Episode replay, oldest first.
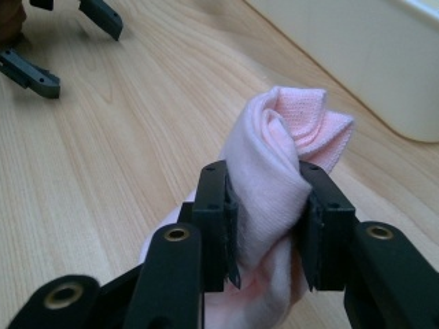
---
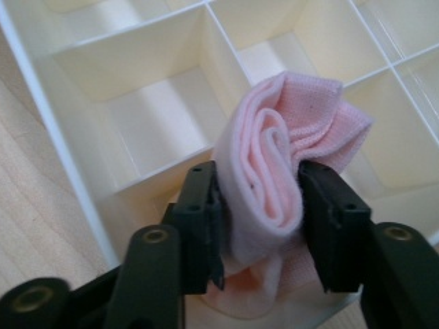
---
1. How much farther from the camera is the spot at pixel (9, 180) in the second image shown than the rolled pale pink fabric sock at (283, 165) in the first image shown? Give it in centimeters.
7 cm
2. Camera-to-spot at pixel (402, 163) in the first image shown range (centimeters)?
17 cm
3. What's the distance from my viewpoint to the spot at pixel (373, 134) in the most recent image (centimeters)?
15 cm
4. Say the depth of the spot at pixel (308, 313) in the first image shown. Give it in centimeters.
13 cm
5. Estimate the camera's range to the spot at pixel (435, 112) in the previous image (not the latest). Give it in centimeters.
15 cm
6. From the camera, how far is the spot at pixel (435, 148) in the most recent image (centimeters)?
12 cm
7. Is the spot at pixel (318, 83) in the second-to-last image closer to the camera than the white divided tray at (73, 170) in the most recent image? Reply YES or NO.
NO
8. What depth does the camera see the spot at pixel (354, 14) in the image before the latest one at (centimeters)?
16 cm
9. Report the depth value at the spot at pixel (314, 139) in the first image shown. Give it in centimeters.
10 cm
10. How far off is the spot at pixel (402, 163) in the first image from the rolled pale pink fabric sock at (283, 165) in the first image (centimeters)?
13 cm
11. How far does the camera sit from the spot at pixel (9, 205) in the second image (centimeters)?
15 cm
